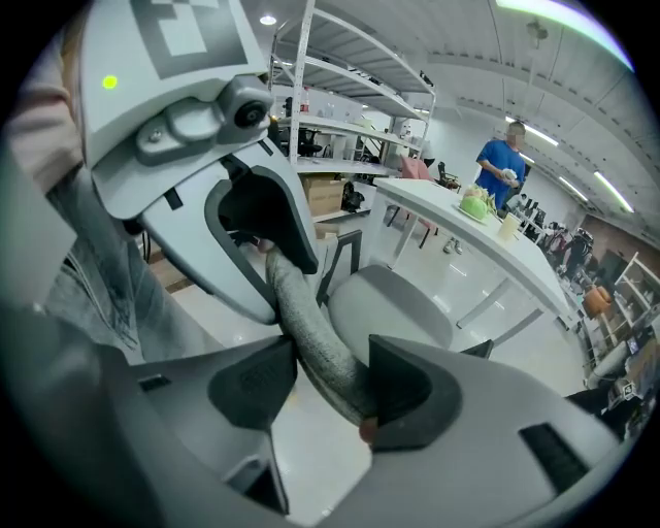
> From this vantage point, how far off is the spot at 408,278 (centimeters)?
128.0 centimeters
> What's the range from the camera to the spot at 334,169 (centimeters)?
123.8 centimeters
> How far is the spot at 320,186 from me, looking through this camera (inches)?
50.7 inches
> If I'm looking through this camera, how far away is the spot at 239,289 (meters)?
0.082 meters
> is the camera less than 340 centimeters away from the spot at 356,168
yep
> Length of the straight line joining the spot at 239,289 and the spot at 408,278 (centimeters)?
141.3 centimeters
